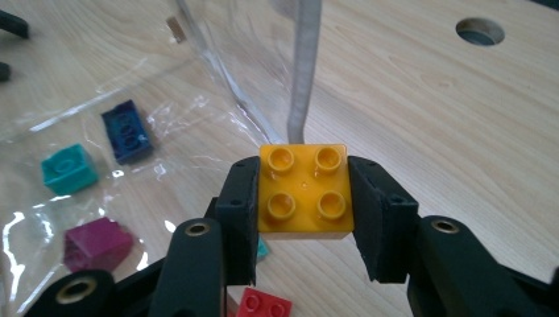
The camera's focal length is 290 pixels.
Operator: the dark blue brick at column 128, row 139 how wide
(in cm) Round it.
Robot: 3
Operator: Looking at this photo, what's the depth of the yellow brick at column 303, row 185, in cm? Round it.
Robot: 10
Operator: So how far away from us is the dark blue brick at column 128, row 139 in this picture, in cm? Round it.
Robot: 25
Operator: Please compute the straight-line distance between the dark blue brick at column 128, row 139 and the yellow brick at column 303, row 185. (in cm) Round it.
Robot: 21
